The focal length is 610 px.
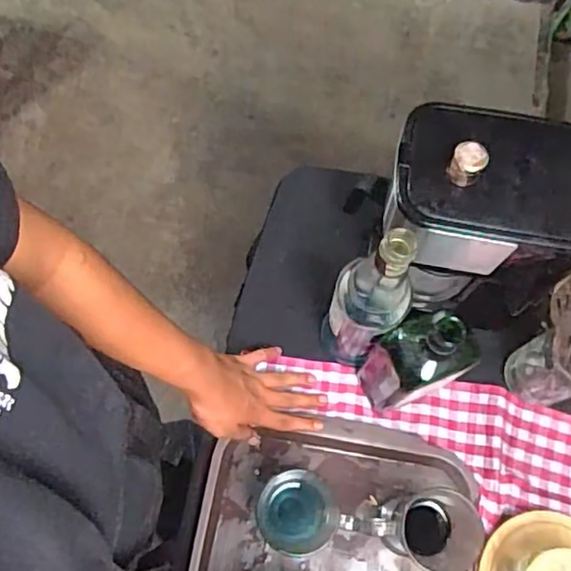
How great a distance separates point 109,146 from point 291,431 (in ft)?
3.924

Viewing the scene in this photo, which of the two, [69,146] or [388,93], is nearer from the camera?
[69,146]

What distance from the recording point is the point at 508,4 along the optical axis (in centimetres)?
199.2

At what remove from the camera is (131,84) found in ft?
5.635

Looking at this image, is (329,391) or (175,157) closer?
(329,391)

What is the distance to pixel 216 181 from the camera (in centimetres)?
166.1

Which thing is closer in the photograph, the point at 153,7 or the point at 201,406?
the point at 201,406

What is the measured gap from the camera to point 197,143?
5.680ft

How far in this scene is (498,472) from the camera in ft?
2.335

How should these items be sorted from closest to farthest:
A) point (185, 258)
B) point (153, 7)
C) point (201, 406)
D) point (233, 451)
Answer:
point (201, 406)
point (233, 451)
point (185, 258)
point (153, 7)

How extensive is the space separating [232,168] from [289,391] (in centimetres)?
108.6

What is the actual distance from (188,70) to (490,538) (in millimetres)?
1516

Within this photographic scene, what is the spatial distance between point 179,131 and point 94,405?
4.506ft

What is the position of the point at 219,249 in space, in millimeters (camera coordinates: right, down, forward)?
(-168, -92, 1560)

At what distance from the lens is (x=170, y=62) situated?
1776mm

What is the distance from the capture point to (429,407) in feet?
2.450

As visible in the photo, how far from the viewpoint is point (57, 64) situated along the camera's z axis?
1.704m

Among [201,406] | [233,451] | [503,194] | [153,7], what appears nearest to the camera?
[503,194]

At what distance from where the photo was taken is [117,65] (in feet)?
5.677

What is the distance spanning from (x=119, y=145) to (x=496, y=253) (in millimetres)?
1306

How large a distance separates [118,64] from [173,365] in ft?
4.599

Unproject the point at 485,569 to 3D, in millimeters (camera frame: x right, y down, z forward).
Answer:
(215, 306, 660)

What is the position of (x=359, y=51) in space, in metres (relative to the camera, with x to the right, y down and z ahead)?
(0.236, -0.745, 1.953)
